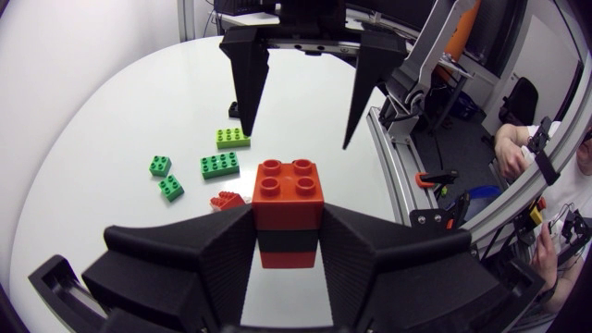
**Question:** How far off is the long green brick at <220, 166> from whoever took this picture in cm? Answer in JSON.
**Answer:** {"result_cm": 33.3}

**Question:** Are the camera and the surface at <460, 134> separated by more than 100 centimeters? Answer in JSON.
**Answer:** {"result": true}

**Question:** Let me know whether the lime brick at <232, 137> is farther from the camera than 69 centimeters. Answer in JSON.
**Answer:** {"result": false}

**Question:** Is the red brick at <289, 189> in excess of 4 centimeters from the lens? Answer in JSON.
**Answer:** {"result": true}

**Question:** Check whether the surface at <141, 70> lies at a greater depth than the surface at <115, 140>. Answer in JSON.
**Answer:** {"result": true}

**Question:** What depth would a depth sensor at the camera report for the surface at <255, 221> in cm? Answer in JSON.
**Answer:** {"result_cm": 9.5}

